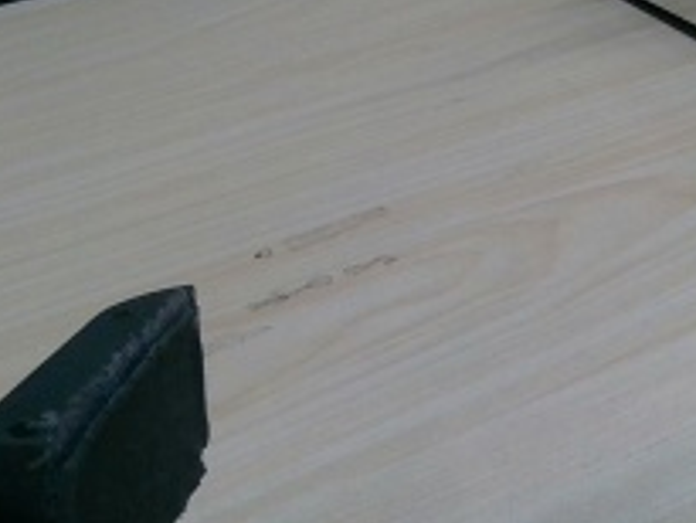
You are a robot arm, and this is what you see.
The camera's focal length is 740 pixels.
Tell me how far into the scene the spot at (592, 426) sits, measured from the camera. 0.196 meters, roughly.
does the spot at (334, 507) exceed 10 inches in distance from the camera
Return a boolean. False
